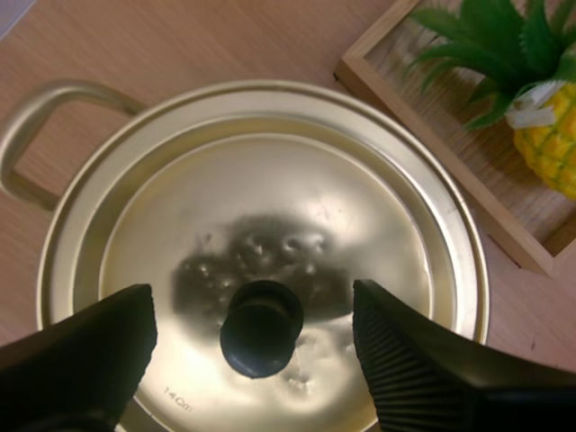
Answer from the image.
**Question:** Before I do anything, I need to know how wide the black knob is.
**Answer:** around 2.3 centimeters

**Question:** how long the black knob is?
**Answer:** around 3.3 centimeters

